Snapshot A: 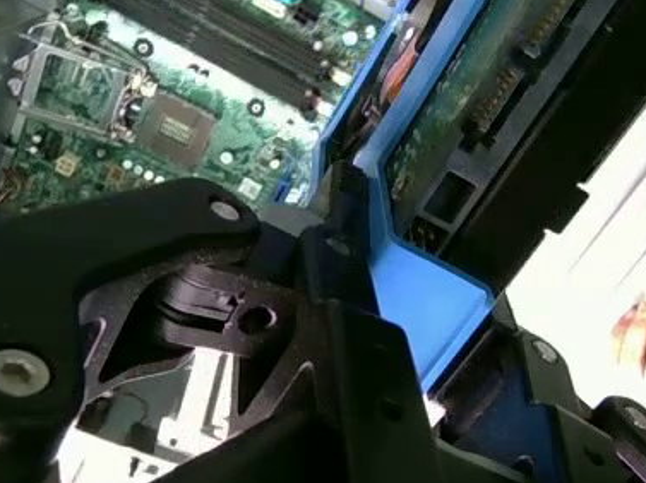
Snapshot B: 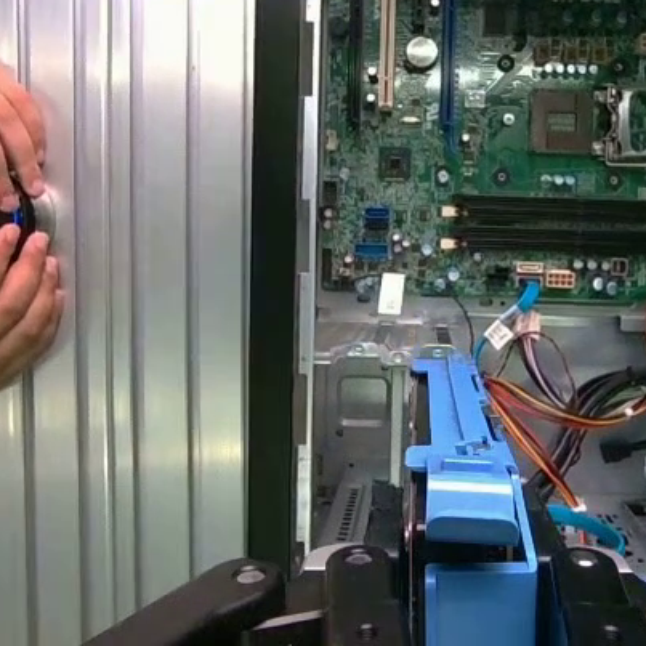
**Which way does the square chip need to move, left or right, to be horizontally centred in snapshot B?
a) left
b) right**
a

